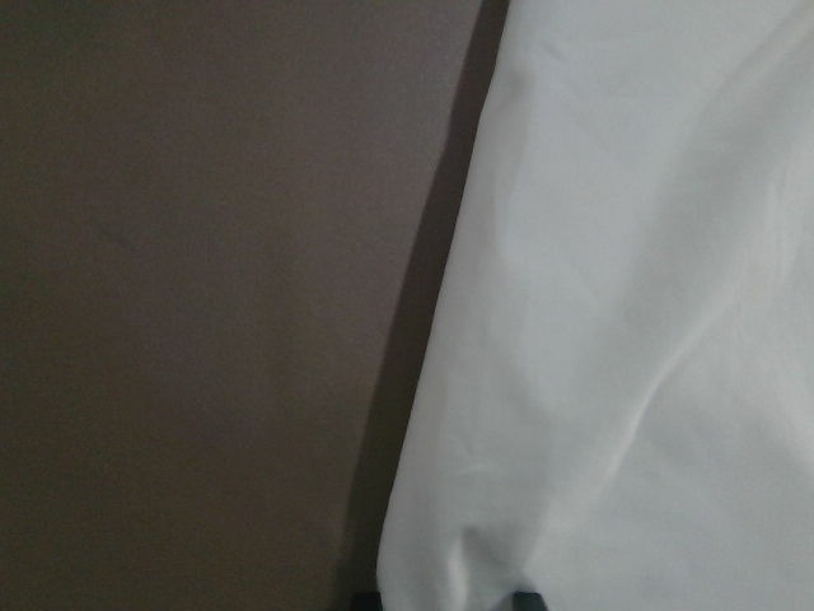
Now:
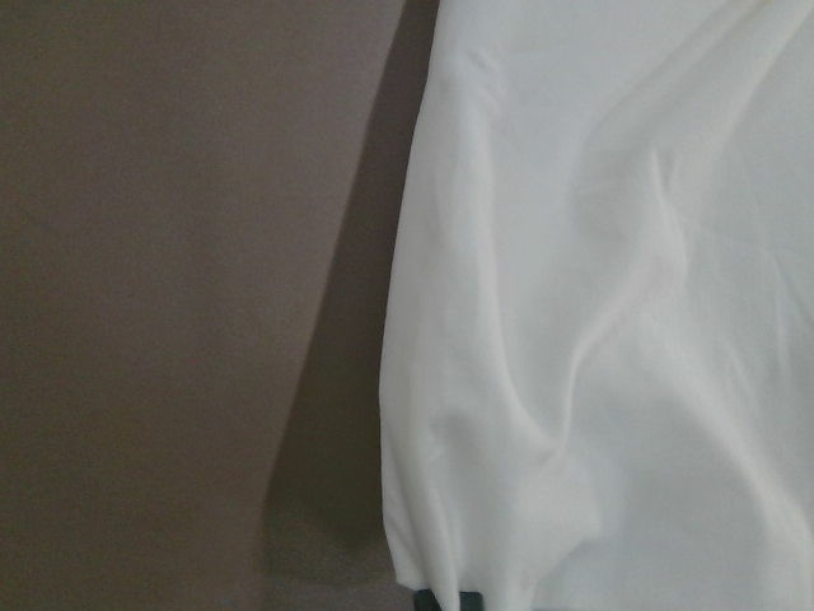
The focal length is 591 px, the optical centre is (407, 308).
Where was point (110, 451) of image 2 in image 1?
[184, 480]
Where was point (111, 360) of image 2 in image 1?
[186, 383]
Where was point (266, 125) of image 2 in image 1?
[345, 129]
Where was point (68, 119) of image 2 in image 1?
[141, 124]
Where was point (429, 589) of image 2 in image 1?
out of view
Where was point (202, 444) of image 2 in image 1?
[280, 473]
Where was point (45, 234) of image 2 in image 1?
[118, 248]
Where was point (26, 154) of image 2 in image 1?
[98, 162]
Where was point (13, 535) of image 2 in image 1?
[84, 571]
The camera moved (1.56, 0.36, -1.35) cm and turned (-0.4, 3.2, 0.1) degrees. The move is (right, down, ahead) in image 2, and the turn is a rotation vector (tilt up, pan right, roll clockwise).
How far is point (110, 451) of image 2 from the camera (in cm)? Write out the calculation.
In image 1: (184, 480)
Lens distortion: small
Corrected for the turn = (184, 480) rotated by (0.4, -3.2, -0.1) degrees = (146, 480)
Shift in x = 146 − 110 = 36 px
Pixels from centre = 146 − 407 = -261 px
Depth = (focal length × move right − pixels from centre × move ahead) ÷ shift = (591 × 1.56 − (-261) × (-1.35)) ÷ 36 = (921.96 − 352.35) ÷ 36 = 569.61 ÷ 36 = 15.8 cm
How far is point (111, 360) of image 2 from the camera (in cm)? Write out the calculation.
In image 1: (186, 383)
Lens distortion: small
Corrected for the turn = (186, 383) rotated by (0.4, -3.2, -0.1) degrees = (148, 381)
Shift in x = 148 − 111 = 37 px
Pixels from centre = 148 − 407 = -259 px
Depth = (focal length × move right − pixels from centre × move ahead) ÷ shift = (591 × 1.56 − (-259) × (-1.35)) ÷ 37 = (921.96 − 349.65) ÷ 37 = 572.31 ÷ 37 = 15.5 cm
